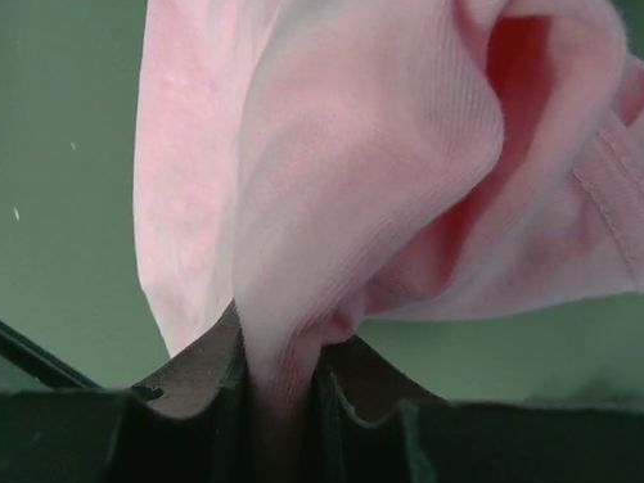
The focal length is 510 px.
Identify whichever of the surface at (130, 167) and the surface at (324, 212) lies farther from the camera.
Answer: the surface at (130, 167)
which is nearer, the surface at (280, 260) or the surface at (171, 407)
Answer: the surface at (171, 407)
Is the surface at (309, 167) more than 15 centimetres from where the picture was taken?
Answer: no
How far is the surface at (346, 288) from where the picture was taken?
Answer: around 9.9 centimetres
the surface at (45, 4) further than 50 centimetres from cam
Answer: no
